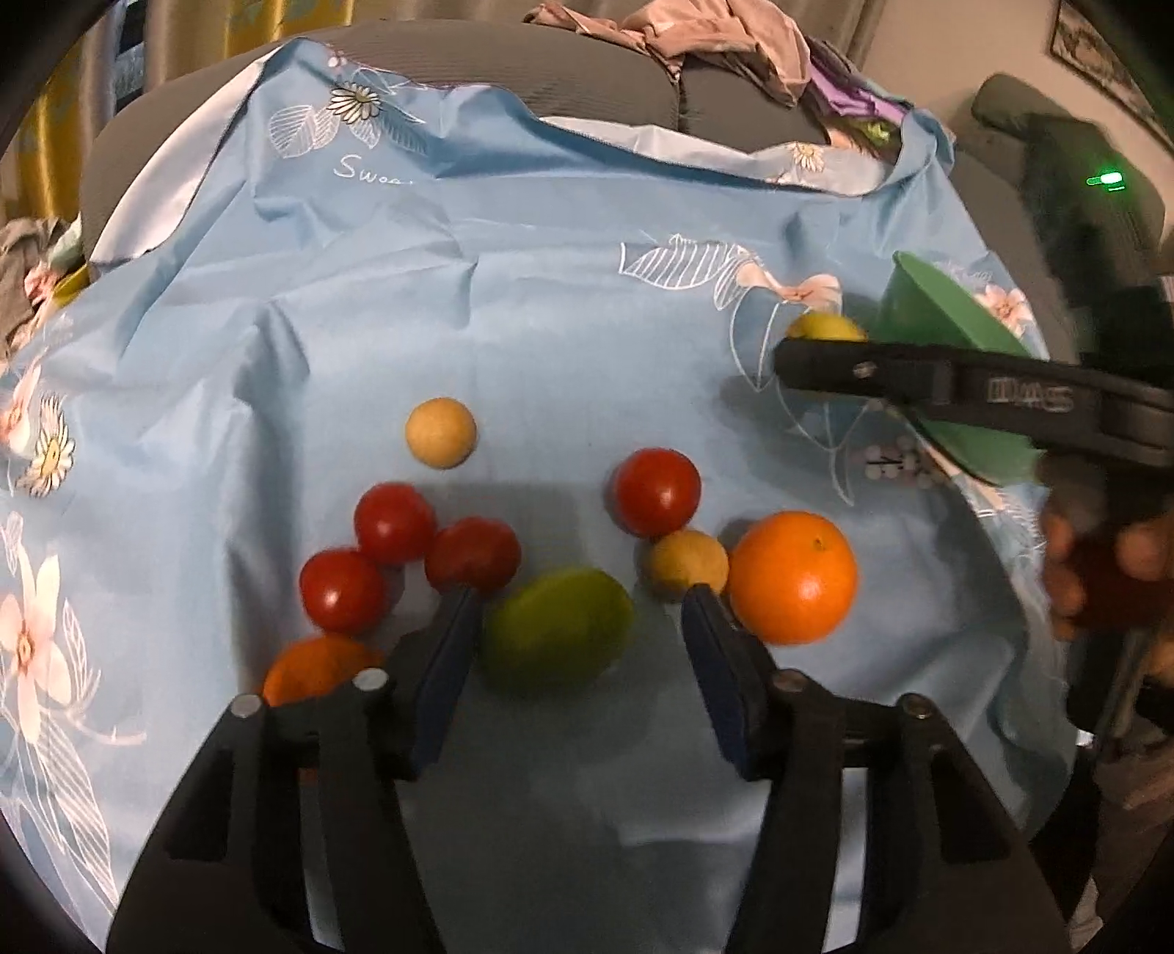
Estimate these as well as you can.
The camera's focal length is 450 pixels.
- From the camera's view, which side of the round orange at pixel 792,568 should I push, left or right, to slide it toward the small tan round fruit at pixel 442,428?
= right
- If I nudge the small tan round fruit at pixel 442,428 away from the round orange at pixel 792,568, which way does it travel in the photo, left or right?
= left
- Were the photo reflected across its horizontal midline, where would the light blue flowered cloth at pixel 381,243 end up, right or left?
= left
